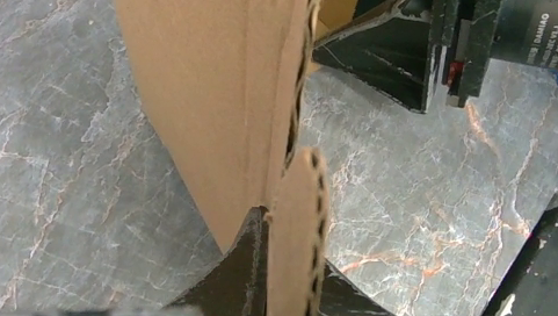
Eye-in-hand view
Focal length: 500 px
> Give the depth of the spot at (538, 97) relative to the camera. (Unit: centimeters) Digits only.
36.5
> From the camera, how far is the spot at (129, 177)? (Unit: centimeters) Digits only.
28.5
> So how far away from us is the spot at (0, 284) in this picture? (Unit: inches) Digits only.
10.1
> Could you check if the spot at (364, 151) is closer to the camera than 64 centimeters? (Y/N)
Y.
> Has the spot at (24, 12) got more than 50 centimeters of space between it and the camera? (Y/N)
N.
